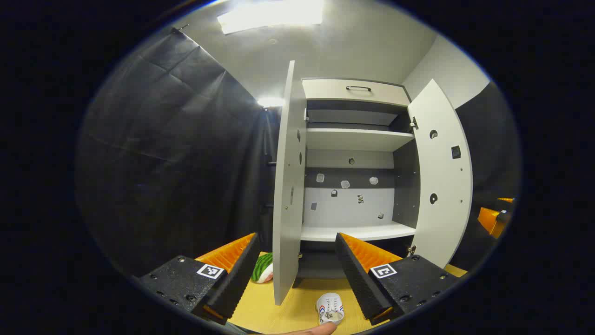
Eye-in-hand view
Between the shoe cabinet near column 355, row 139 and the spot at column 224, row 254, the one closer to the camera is the spot at column 224, row 254.
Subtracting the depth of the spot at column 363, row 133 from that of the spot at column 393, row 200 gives 130 mm.
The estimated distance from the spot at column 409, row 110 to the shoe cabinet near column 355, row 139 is 311 mm.
